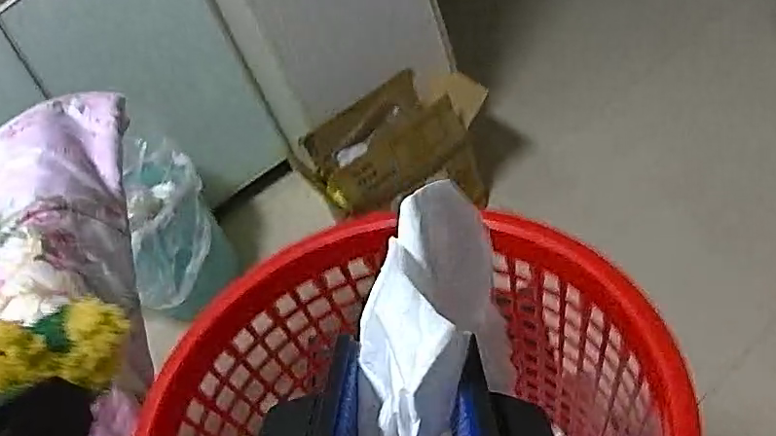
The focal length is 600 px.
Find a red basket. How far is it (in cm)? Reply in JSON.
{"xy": [597, 360], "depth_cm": 22.6}
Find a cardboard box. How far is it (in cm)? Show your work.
Pixel: (397, 140)
Edge pixels: (303, 149), (468, 135)
Apparent size = sqrt((468 - 303)**2 + (149 - 135)**2) = 166 px
True size ~ 29.6 cm
Distance = focal length * true size / apparent size = 600 * 29.6 / 166 = 107.0 cm
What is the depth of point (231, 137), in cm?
128.2
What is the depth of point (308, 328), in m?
0.268
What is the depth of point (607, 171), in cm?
113.3
